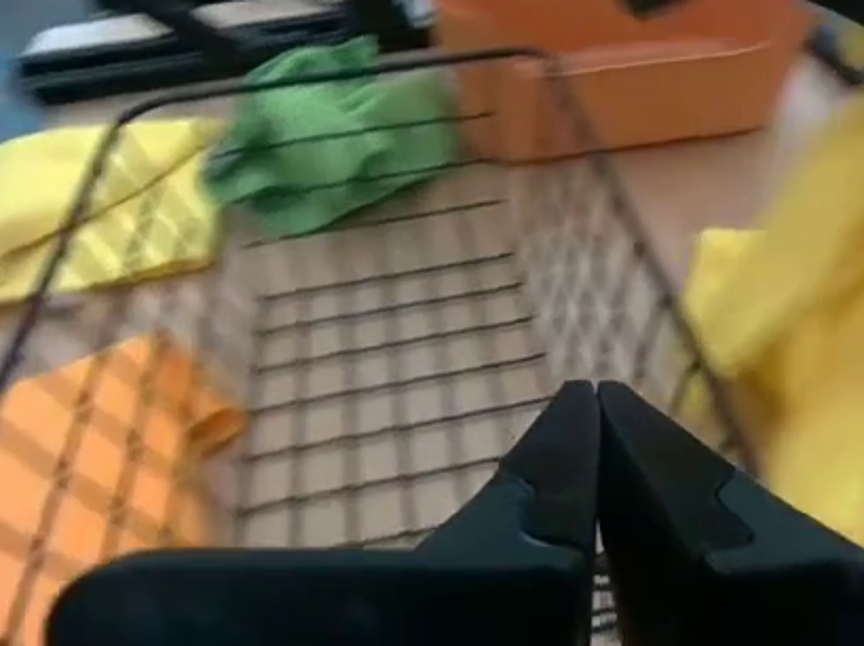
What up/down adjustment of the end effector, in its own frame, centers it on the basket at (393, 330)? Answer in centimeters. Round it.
The up/down offset of the basket at (393, 330) from the tool axis, in the gripper's own frame, is 10 cm down.
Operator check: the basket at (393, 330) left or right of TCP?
I'd say left.
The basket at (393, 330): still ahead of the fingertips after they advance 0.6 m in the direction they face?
no
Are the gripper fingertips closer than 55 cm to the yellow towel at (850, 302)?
yes
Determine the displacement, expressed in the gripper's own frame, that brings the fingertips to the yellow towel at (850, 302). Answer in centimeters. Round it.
You'd move 13 cm to the right, 6 cm down and 19 cm forward.
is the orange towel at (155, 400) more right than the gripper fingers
no
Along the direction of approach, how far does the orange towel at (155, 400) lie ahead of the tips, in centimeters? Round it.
20 cm along the approach axis.
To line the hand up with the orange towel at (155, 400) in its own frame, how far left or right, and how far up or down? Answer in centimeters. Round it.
Aligning the claw with the orange towel at (155, 400) in the end effector's frame takes 20 cm to the left and 11 cm down.
